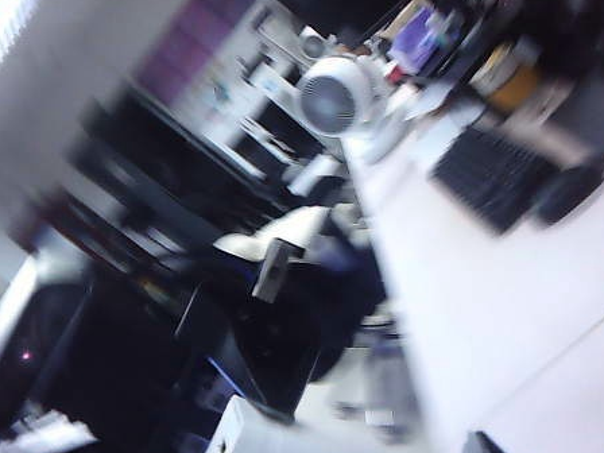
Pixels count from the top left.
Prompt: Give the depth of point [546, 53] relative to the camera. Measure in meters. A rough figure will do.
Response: 1.21 m

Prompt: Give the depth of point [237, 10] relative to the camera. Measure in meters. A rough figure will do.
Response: 5.53 m

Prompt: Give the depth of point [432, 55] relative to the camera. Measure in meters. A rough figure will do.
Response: 1.47 m

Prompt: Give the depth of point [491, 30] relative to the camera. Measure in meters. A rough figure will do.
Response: 1.24 m

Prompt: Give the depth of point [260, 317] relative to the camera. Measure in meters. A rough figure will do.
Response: 0.27 m

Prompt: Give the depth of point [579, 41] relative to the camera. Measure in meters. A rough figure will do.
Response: 1.16 m

